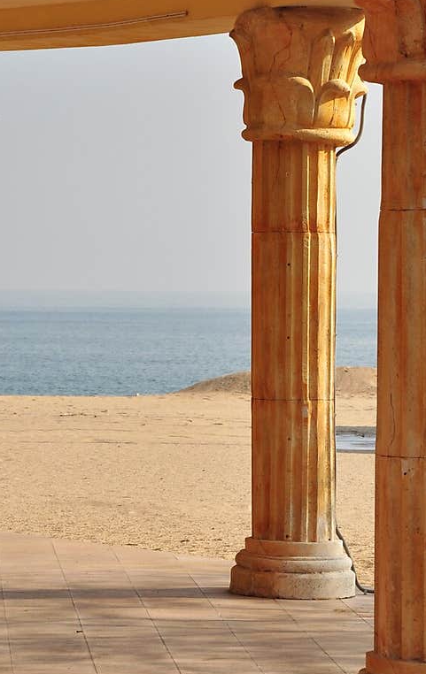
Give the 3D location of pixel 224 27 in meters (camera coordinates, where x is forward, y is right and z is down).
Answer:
(13.06, 0.09, -2.48)

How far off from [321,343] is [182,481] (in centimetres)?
1064

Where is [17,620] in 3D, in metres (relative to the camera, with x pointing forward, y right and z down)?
(10.69, -1.29, 1.88)

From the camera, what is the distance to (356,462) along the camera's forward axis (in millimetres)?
24596

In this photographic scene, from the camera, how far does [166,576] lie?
12639 mm

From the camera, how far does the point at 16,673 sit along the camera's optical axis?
30.0 ft

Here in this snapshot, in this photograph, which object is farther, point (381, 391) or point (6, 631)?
point (6, 631)

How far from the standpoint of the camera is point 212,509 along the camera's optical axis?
19027 millimetres

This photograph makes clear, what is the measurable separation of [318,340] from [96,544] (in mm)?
3443

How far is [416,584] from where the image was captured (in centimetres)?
781

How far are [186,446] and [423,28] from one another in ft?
69.0

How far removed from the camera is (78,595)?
1168 cm

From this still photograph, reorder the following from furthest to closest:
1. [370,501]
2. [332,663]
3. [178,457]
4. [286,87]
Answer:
[178,457] → [370,501] → [286,87] → [332,663]

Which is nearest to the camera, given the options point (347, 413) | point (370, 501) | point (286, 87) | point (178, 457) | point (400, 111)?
point (400, 111)

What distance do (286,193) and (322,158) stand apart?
38 cm

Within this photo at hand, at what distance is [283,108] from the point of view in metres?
11.8

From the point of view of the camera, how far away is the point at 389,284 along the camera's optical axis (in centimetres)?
792

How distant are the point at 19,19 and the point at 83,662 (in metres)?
6.32

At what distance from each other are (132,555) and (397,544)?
6030 mm

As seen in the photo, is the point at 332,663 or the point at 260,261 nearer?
the point at 332,663

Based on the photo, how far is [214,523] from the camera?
17.8 m

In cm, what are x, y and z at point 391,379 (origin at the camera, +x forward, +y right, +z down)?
(789, 87, 21)

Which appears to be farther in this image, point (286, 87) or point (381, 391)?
point (286, 87)
